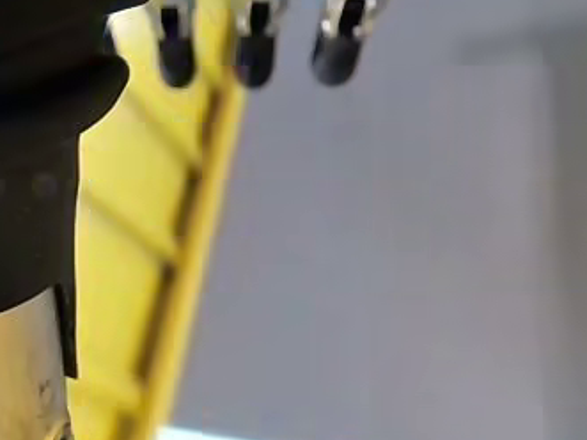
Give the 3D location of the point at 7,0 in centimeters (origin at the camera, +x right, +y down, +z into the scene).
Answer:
(-2.7, -2.1, 4.6)

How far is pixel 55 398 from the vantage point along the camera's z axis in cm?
7.7

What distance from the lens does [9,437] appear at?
0.073m

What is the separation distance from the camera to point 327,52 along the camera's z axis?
0.562 feet

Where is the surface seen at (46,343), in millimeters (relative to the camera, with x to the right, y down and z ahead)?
(-34, 17, 71)

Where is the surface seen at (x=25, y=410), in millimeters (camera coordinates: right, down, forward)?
(-38, 27, 73)

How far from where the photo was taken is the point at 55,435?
80 mm

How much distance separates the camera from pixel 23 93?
0.172 feet

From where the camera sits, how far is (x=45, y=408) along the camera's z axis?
75 mm

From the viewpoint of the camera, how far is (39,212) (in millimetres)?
61

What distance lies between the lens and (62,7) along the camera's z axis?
52 millimetres

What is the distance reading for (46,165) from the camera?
59 mm
